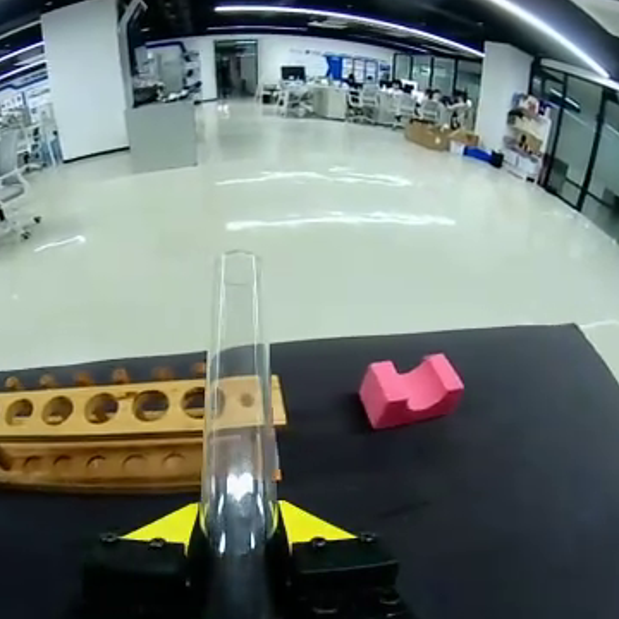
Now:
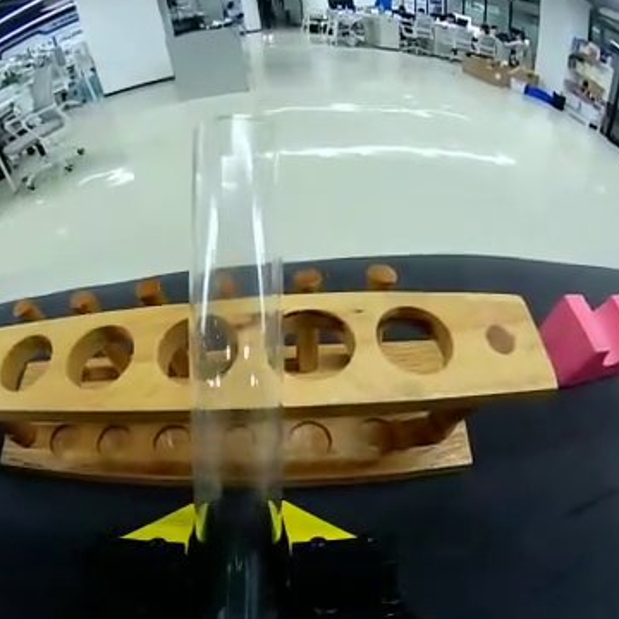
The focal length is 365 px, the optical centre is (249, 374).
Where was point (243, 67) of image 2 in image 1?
[195, 140]
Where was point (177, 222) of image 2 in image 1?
[126, 296]
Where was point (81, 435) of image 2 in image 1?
[45, 463]
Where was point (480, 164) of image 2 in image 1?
[415, 228]
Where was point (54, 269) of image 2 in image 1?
[10, 335]
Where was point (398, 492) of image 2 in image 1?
hidden
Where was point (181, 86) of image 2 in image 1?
[135, 158]
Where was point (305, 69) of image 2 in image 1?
[255, 140]
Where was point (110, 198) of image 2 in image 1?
[65, 268]
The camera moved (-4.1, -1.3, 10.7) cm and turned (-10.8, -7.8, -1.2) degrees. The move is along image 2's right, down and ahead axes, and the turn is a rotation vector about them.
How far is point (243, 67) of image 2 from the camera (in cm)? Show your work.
Match in image 1: (195, 140)
Lens distortion: too large to triangulate
Depth ≈ 245.0 cm
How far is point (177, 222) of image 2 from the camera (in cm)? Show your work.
Match in image 1: (126, 296)
Lens distortion: too large to triangulate
Depth ≈ 160.7 cm
